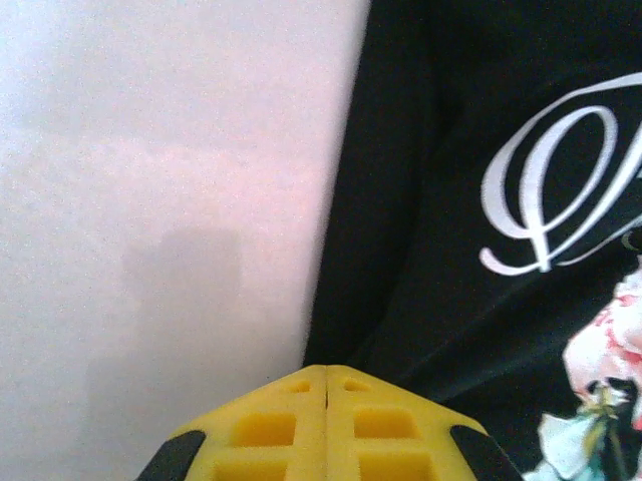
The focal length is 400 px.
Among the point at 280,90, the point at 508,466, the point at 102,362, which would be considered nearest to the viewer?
the point at 508,466

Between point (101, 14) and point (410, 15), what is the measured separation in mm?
94

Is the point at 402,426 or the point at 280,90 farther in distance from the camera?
the point at 280,90

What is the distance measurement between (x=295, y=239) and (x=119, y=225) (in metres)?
0.050

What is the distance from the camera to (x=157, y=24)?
0.114 metres

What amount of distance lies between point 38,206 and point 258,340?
0.225 ft

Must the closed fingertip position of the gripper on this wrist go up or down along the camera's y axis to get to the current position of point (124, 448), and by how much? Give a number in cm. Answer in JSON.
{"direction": "down", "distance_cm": 2.1}

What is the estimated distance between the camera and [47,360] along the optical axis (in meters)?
0.100

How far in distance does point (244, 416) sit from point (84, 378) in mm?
58

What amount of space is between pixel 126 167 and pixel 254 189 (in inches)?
1.41

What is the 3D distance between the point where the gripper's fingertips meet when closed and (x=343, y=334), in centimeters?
2.7

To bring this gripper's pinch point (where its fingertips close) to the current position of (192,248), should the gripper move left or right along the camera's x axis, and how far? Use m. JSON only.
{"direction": "left", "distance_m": 0.039}

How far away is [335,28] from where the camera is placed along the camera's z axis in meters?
0.131

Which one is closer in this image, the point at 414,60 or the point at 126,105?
the point at 126,105

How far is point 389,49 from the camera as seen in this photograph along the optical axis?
0.129 meters

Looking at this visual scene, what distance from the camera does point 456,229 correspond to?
119 millimetres

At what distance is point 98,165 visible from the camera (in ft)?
0.350

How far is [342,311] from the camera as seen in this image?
0.392 ft

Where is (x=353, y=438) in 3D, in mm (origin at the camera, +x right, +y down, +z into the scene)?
(5, 31, 61)

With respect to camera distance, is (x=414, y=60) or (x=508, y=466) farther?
(x=414, y=60)

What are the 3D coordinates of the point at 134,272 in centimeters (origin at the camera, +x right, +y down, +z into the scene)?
(-5.1, 0.9, 10.8)

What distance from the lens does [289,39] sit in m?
0.126

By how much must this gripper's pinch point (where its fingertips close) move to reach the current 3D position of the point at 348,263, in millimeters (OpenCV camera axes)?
(7, -28, 27)

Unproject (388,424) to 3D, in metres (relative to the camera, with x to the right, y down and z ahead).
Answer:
(0.012, 0.034, 0.072)

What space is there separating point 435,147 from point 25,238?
0.120 meters

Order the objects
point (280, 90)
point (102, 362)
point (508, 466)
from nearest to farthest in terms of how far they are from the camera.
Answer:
point (508, 466) → point (102, 362) → point (280, 90)

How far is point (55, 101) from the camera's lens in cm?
10.4
